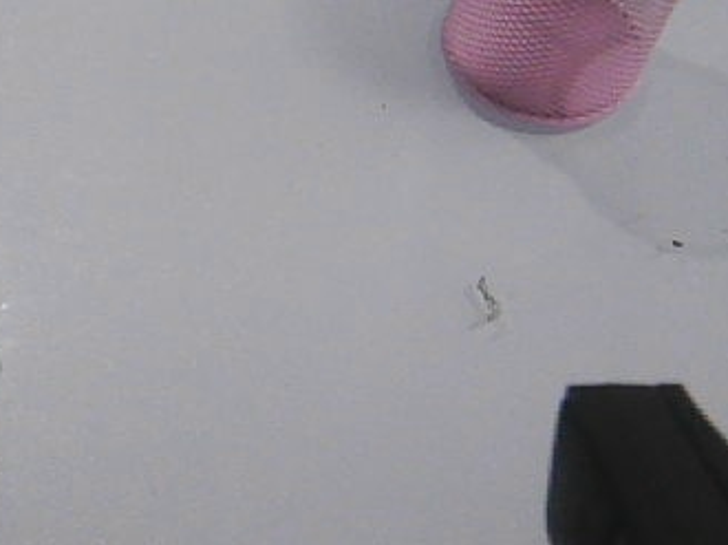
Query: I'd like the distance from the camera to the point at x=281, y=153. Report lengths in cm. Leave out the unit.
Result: 40.5
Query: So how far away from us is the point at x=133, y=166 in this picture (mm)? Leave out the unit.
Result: 395
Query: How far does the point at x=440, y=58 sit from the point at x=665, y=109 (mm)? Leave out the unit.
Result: 90
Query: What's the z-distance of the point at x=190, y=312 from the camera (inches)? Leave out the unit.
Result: 14.5
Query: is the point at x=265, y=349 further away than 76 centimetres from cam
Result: no
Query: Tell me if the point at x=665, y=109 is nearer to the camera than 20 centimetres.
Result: no
